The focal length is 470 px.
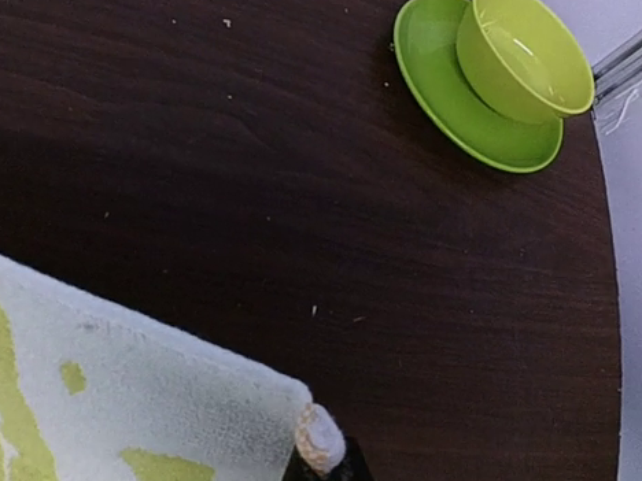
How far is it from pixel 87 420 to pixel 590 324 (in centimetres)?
31.2

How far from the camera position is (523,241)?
28.7cm

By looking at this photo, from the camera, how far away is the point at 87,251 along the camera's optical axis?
18.9 centimetres

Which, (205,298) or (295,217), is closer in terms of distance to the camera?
(205,298)

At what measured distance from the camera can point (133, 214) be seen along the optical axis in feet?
0.66

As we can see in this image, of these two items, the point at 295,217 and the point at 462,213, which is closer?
the point at 295,217

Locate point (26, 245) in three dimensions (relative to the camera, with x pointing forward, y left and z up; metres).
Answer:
(0.178, 0.130, -0.004)

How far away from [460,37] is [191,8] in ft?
0.58

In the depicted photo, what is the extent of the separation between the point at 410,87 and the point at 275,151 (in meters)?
0.10

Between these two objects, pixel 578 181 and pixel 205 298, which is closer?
pixel 205 298

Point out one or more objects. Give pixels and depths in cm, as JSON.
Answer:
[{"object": "green saucer", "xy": [434, 62], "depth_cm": 29.4}]

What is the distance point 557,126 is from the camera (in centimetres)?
31.2

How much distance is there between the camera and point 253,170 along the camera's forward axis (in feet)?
0.76

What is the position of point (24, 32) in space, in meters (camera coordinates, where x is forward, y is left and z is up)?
(0.201, 0.164, 0.111)

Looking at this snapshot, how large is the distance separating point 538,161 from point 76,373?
11.61 inches

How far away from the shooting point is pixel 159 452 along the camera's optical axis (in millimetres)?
129

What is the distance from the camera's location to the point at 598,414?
27.2 centimetres

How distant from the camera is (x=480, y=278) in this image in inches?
10.39
